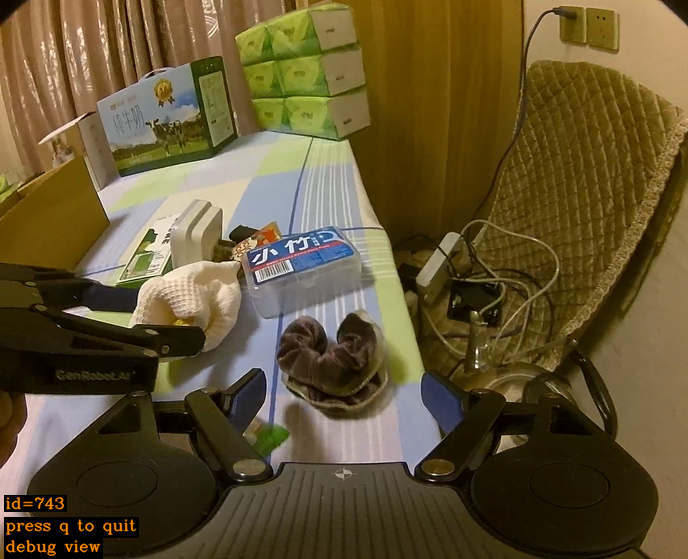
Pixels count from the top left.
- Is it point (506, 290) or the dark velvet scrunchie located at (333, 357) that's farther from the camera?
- Point (506, 290)
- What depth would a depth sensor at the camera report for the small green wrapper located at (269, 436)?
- 16.7 centimeters
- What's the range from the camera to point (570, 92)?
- 38.7 centimeters
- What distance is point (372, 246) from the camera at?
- 29.3 centimeters
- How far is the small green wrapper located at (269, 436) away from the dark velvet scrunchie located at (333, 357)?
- 6.0 centimeters
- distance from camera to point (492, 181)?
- 78.7 centimeters
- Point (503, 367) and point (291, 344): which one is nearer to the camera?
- Point (291, 344)
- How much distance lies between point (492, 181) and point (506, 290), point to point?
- 33.2 centimeters
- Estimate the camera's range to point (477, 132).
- 68.5 centimeters
